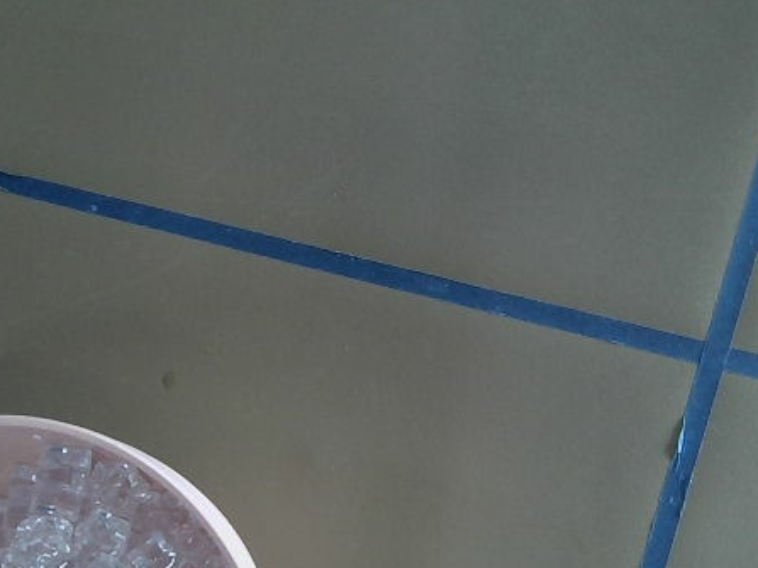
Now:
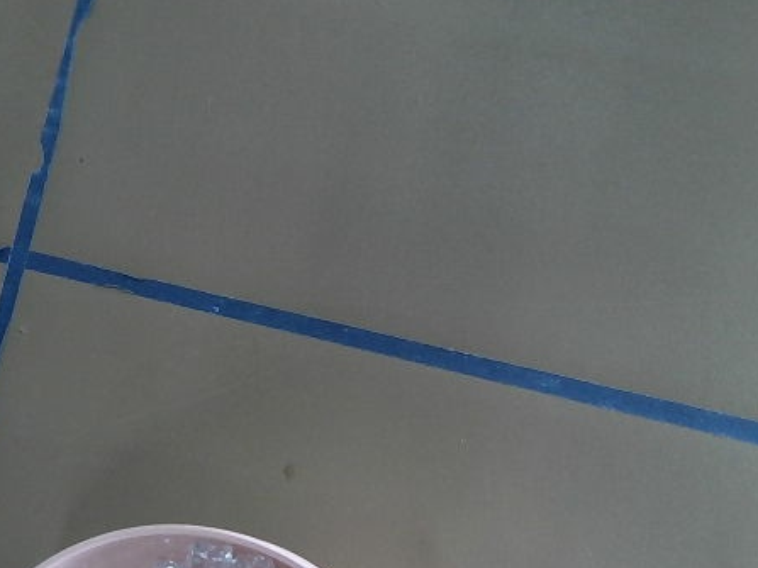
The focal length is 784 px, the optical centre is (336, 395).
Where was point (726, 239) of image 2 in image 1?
[626, 134]
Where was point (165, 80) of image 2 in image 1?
out of view
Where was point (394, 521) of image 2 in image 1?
[274, 432]
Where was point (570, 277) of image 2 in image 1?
[462, 174]
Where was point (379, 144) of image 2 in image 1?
[265, 31]
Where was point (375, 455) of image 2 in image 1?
[256, 363]
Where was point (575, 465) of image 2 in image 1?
[462, 374]
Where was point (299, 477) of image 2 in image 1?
[177, 385]
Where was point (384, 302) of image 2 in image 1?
[268, 201]
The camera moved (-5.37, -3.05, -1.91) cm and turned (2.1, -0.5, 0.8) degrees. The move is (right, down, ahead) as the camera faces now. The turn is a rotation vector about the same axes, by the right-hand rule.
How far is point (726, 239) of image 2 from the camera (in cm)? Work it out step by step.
Same point in image 1: (626, 134)
Lens distortion: small
Corrected for the turn = (626, 134) rotated by (-2.1, 0.5, -0.8) degrees = (627, 161)
Parallax in x = 627 - 726 = -99 px
Pixels from centre = 627 - 336 = 291 px
Depth = (focal length * move right - pixels from centre * move ahead) / parallax = (784 * (-5.37) - 291 * (-1.91)) / (-99) = (-4210.08 - (-555.81)) / (-99) = -3654.27 / (-99) = 36.9 cm
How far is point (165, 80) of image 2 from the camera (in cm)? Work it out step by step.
Same point in image 1: out of view, so can't triangulate
Depth ~ 40.9 cm
